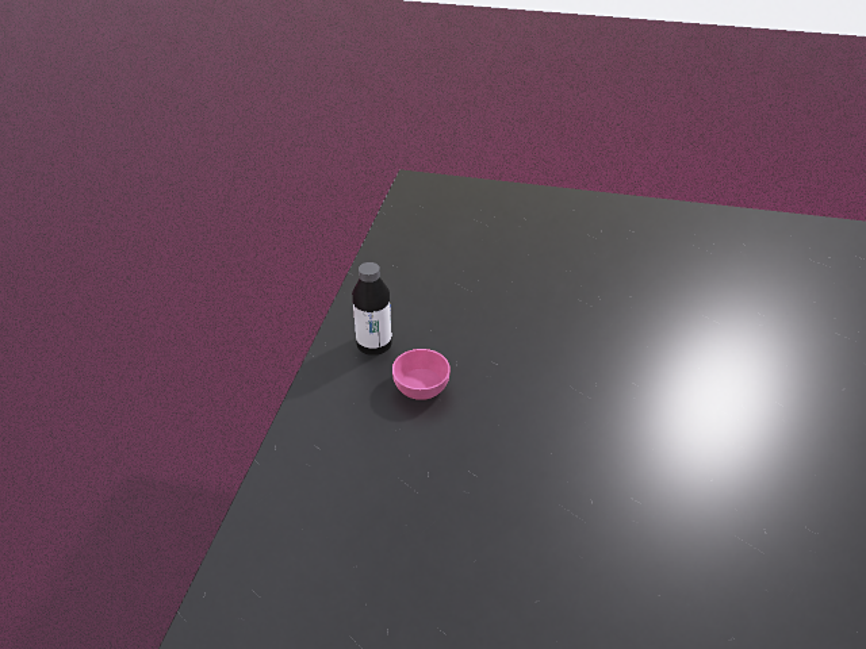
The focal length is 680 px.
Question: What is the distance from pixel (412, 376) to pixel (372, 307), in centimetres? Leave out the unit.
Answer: 11.8

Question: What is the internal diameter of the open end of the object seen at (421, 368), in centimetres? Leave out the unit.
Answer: 7.8

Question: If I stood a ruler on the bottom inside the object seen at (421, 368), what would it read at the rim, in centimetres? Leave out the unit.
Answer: 3.0

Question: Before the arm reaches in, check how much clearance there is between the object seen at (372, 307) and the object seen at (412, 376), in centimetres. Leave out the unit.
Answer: 4.7

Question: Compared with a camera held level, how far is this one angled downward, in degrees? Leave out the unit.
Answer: 41

